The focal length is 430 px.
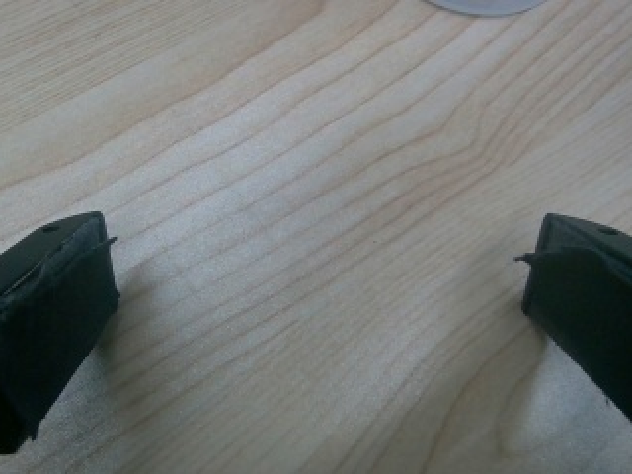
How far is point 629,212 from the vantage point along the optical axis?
0.110 metres

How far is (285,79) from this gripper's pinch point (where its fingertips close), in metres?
0.052

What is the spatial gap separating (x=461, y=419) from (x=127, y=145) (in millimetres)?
101

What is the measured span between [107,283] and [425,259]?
0.069 meters

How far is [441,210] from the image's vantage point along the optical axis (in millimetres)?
107

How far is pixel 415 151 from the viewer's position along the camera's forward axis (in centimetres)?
11.3

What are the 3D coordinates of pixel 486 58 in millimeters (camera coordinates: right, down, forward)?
(49, -52, 127)

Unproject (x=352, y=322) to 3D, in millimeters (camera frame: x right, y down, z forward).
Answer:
(8, 19, 94)

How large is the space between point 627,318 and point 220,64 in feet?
0.361

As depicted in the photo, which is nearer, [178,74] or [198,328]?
[198,328]

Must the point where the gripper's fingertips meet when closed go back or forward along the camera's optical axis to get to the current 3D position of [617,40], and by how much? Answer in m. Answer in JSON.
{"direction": "forward", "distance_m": 0.020}

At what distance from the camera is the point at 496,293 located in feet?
0.326

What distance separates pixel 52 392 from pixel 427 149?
9.8cm

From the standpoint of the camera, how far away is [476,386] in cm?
9.1

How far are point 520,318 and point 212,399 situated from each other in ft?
0.226

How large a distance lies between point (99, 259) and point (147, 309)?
0.75 inches

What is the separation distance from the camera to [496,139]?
0.116m

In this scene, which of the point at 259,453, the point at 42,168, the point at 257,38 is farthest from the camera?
the point at 257,38

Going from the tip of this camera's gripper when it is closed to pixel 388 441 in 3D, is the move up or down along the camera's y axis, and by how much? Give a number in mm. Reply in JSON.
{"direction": "down", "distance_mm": 34}

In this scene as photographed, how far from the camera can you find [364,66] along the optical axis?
4.85 inches

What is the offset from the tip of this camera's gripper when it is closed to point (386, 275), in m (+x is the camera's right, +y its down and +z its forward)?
(0.014, 0.002, -0.014)

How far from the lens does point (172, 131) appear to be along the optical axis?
0.110m

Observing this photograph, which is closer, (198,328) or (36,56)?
(198,328)

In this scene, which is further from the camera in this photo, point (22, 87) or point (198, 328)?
point (22, 87)

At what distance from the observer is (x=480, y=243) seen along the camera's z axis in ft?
0.341

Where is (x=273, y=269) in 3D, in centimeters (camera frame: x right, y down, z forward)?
(-1.0, 0.7, 9.8)

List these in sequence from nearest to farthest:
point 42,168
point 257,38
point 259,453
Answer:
point 259,453, point 42,168, point 257,38
